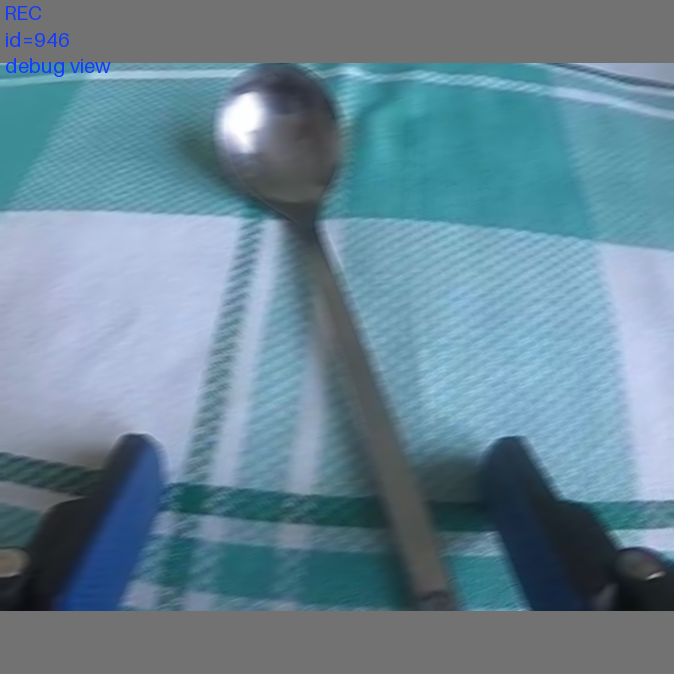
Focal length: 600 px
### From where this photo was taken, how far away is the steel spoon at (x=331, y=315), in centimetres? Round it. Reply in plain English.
The camera sees the steel spoon at (x=331, y=315) at a depth of 14 centimetres.

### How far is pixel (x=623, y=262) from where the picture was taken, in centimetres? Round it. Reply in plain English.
The depth of pixel (x=623, y=262) is 15 centimetres.

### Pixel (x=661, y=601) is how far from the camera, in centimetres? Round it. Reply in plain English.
The depth of pixel (x=661, y=601) is 7 centimetres.

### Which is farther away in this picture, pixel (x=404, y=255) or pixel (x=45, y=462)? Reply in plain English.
Of the pair pixel (x=404, y=255) and pixel (x=45, y=462), the one farther out is pixel (x=404, y=255).

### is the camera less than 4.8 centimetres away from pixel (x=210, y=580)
no

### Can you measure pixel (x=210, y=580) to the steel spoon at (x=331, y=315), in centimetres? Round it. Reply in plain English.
The segment joining pixel (x=210, y=580) and the steel spoon at (x=331, y=315) has a length of 7 centimetres.

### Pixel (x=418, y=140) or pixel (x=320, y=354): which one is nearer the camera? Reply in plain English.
For pixel (x=418, y=140) versus pixel (x=320, y=354), closer to the camera is pixel (x=320, y=354).

